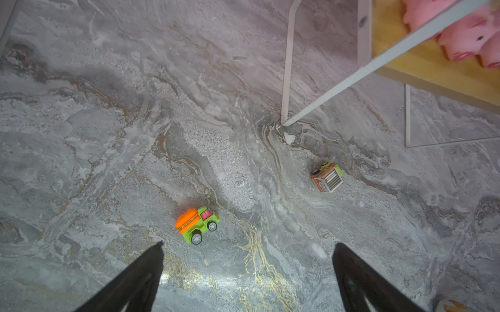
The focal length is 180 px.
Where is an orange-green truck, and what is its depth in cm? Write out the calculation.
Pixel: (197, 223)
Edges: (186, 210), (205, 232)
Span in the image = √((205 − 186)² + (232 − 210)²) = 29 px
Actual span ≈ 3.4 cm
Depth = focal length × actual span ÷ span in the image = 180 × 3.4 ÷ 29 = 21.1 cm
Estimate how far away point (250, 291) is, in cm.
25.2
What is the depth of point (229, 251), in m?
0.250
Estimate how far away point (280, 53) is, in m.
0.306
